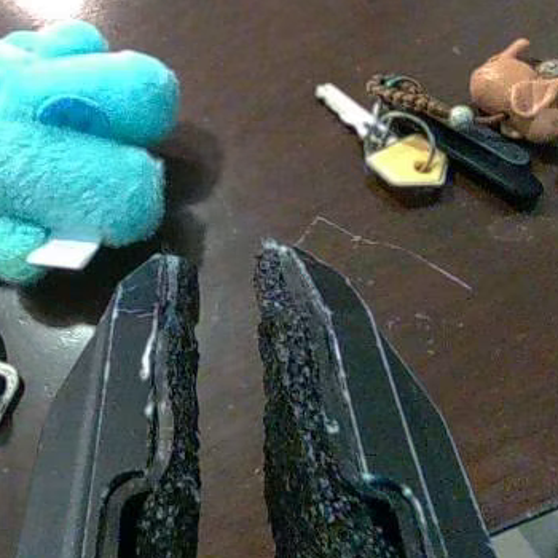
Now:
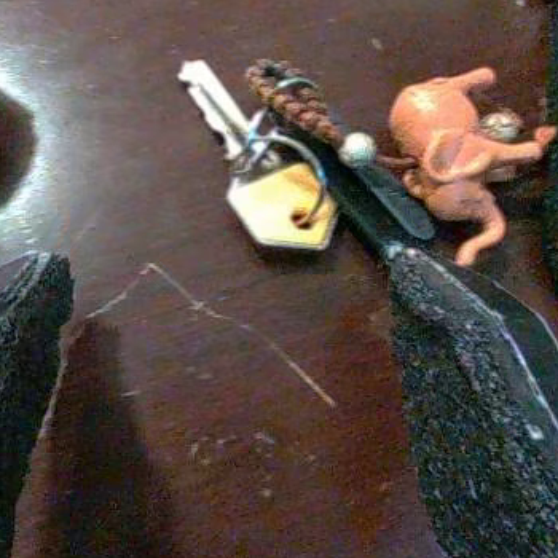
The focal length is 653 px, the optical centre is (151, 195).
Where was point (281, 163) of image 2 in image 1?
[400, 137]
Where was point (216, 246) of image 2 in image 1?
[362, 200]
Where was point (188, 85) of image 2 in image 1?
[324, 99]
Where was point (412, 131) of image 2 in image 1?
[491, 95]
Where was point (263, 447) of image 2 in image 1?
[422, 322]
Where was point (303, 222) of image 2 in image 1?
[423, 169]
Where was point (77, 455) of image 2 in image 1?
hidden
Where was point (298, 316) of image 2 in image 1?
[432, 234]
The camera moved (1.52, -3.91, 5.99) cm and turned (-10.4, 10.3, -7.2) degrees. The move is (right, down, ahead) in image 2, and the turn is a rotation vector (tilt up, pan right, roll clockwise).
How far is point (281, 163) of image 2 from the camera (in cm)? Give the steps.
In image 1: (400, 137)
Lens distortion: small
Without the rotation = (400, 137) rotated by (10.4, -10.3, 7.2) degrees = (290, 45)
Shift in y = 45 − 163 = -118 px
Pixels from centre = 45 − 195 = -150 px
Depth = (focal length × move down − pixels from centre × move ahead) ÷ shift = (653 × (-3.91) − (-150) × 5.99) ÷ (-118) = (-2553.23 − (-898.5)) ÷ (-118) = -1654.73 ÷ (-118) = 14.0 cm
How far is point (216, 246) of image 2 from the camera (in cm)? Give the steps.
In image 1: (362, 200)
Lens distortion: small
Without the rotation = (362, 200) rotated by (10.4, -10.3, 7.2) degrees = (245, 101)
Shift in y = 101 − 246 = -145 px
Pixels from centre = 101 − 195 = -94 px
Depth = (focal length × move down − pixels from centre × move ahead) ÷ shift = (653 × (-3.91) − (-94) × 5.99) ÷ (-145) = (-2553.23 − (-563.06)) ÷ (-145) = -1990.17 ÷ (-145) = 13.7 cm
